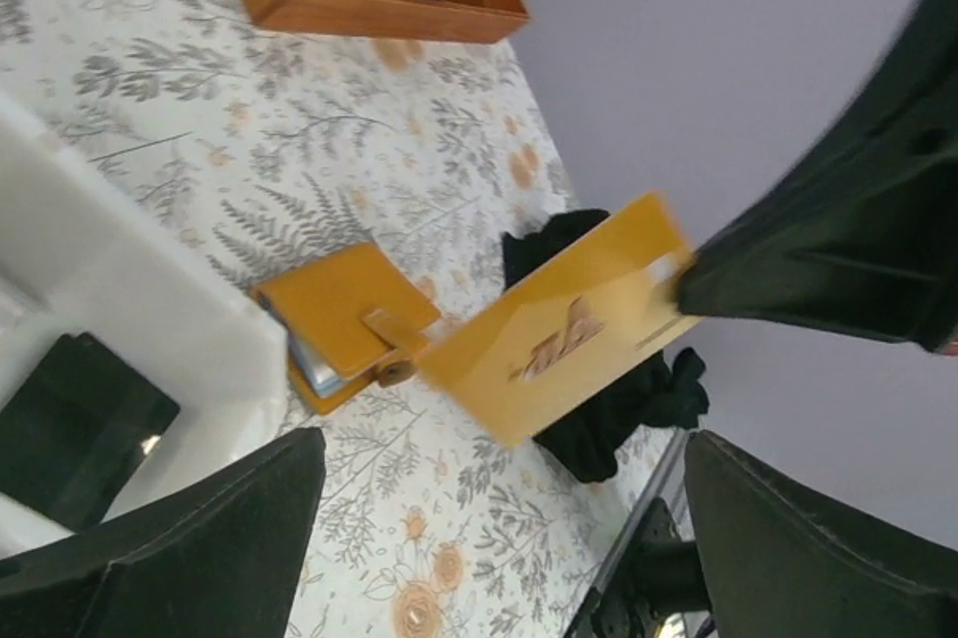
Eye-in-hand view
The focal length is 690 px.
the orange card at (588, 317) z-depth = 206 mm
the orange card at (588, 317) actual length = 83 mm
true distance the orange card at (588, 317) to the box at (293, 3) = 340 mm
